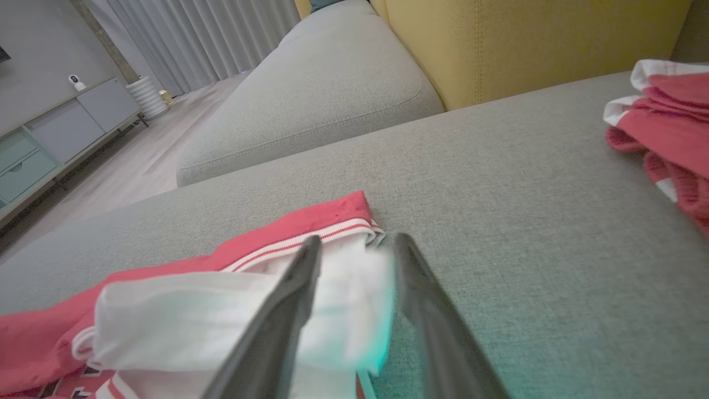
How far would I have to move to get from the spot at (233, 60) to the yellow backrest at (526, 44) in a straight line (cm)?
376
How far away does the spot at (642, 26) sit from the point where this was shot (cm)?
32
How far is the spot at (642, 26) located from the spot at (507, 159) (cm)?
34
